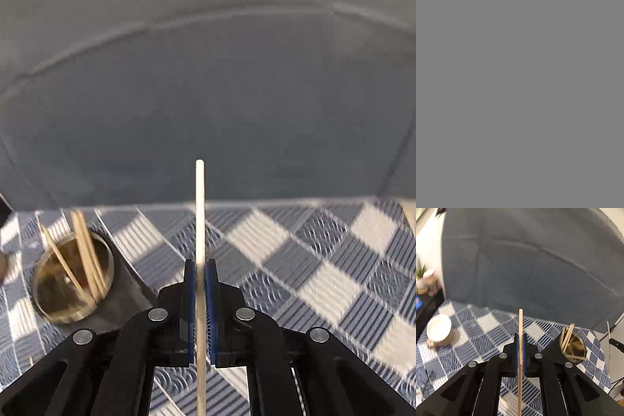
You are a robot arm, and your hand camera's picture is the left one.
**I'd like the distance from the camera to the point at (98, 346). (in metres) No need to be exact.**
0.06 m or so.

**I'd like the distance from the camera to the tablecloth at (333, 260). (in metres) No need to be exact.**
0.33 m or so.

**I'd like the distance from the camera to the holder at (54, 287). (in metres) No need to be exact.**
0.22 m or so.

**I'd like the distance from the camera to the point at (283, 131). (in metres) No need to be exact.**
0.31 m or so.

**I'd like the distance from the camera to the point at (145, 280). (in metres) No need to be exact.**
0.36 m or so.

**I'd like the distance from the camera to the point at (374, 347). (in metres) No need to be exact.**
0.23 m or so.

